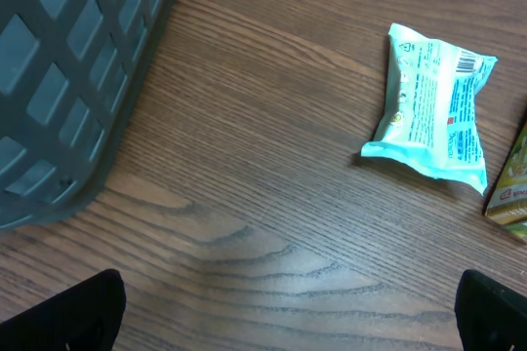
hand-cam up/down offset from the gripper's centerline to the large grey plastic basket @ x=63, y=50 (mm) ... 63 up
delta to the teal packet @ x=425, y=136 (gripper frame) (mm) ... 95 right; 3 up; 131 forward
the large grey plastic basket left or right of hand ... left
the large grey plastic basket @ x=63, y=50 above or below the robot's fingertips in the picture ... above
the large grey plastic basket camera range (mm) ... 122
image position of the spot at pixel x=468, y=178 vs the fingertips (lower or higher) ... higher
